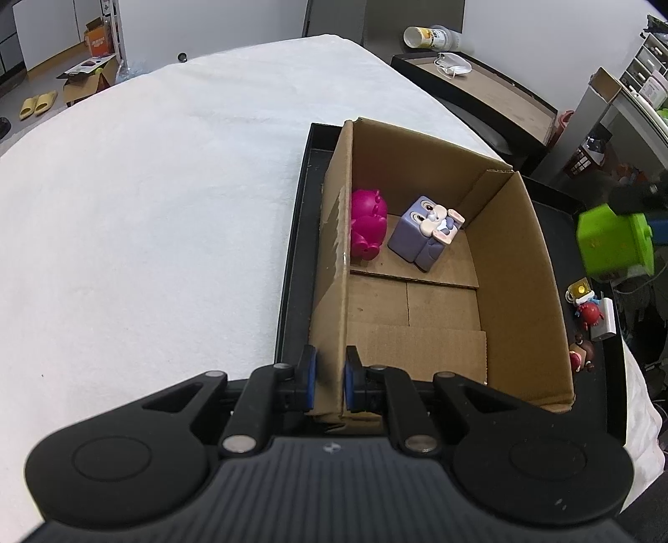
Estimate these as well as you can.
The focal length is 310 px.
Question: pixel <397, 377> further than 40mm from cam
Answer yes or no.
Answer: Yes

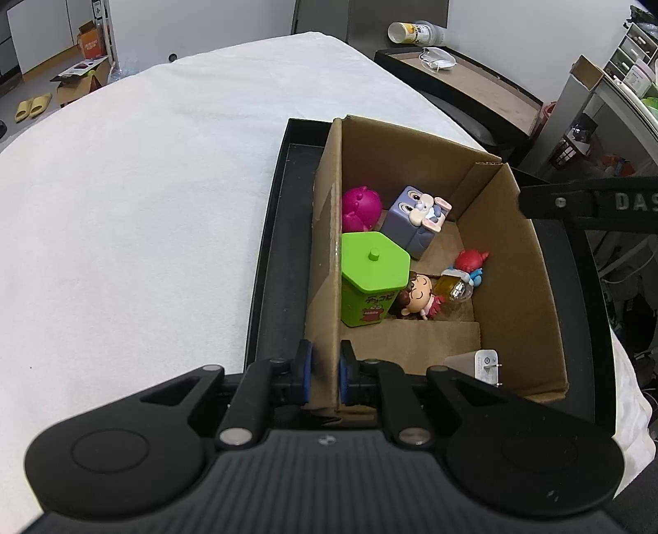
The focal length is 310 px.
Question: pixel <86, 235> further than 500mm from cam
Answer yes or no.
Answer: No

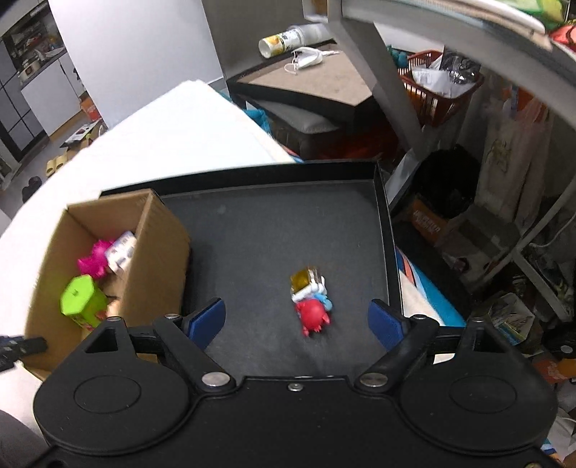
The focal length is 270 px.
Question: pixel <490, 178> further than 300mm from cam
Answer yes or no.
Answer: Yes

